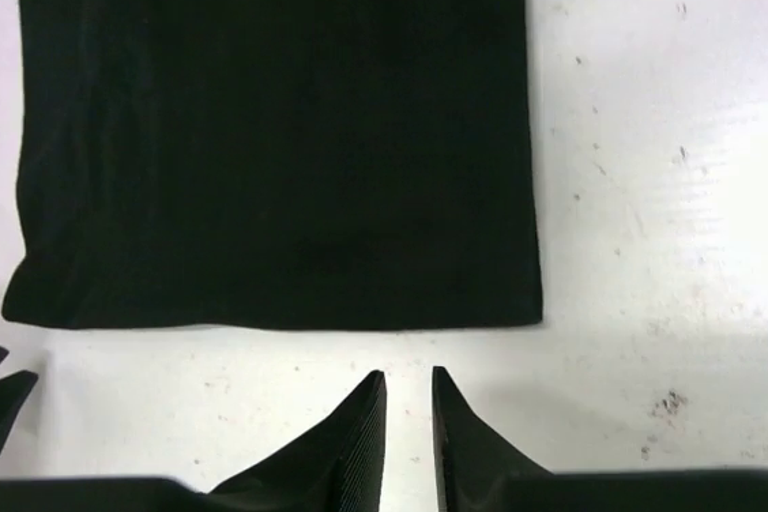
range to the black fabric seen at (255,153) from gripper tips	17.9 cm
